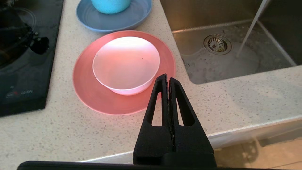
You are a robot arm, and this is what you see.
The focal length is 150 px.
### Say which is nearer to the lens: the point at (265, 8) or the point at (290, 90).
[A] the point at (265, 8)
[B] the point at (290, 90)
B

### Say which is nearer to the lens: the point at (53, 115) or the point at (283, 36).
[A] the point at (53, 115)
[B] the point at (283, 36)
A

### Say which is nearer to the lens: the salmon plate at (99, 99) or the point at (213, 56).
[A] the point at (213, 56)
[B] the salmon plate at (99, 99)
B

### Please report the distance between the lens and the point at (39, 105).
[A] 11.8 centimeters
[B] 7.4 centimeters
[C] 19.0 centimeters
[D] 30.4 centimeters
D

